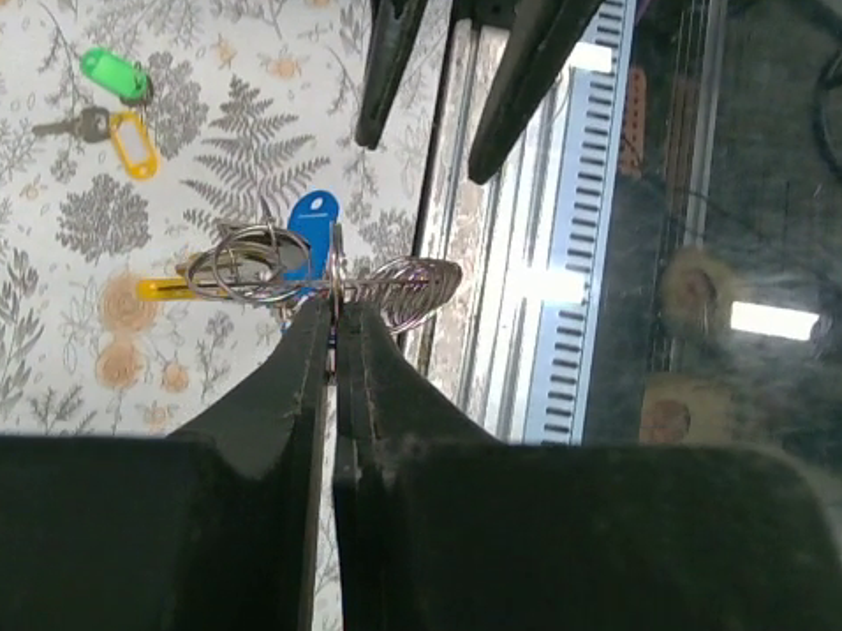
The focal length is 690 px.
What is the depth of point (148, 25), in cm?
48.0
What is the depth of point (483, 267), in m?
0.472
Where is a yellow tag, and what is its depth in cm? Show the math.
Pixel: (125, 127)
Edges: (119, 113), (149, 179)
Size in the image = sqrt((149 - 119)^2 + (179 - 113)^2) = 72 px
Real size ≈ 5.0 cm
Depth = focal length * real size / size in the image = 690 * 5.0 / 72 = 47.9 cm
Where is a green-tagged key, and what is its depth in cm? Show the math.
Pixel: (106, 67)
Edges: (85, 55), (149, 95)
Size in the image = sqrt((149 - 85)^2 + (95 - 55)^2) = 75 px
Real size ≈ 5.4 cm
Depth = focal length * real size / size in the image = 690 * 5.4 / 75 = 49.7 cm
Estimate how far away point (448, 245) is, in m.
0.473
